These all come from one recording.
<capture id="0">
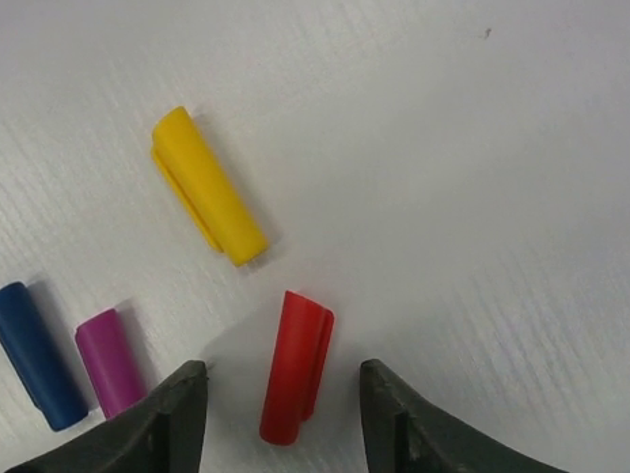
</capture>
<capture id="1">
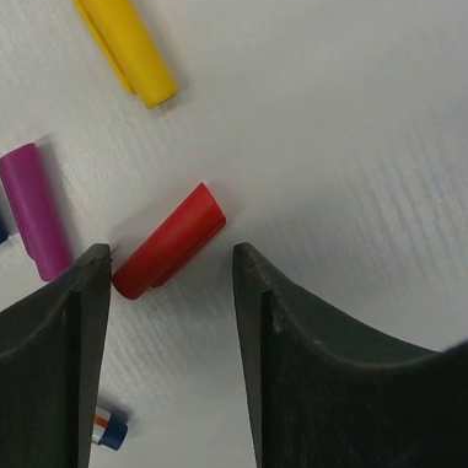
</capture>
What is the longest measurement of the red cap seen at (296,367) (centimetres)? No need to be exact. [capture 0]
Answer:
4 cm
